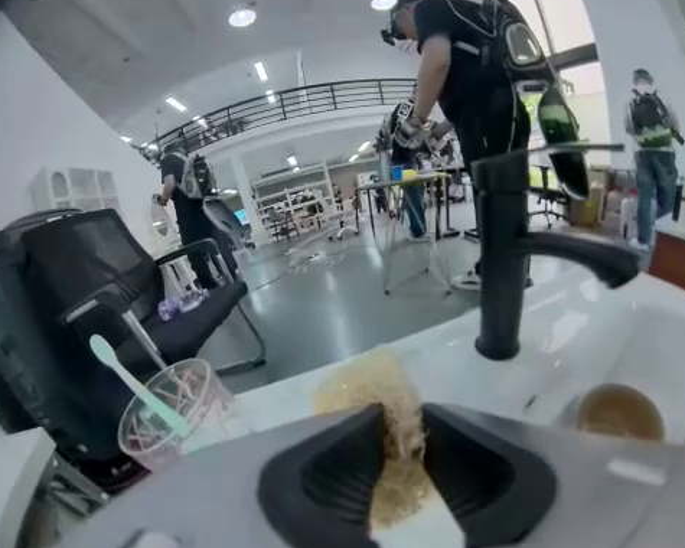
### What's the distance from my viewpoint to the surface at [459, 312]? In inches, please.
Approx. 38.5 in

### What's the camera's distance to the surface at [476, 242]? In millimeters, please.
Approx. 1874 mm

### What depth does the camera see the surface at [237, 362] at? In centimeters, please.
Approx. 111.1 cm

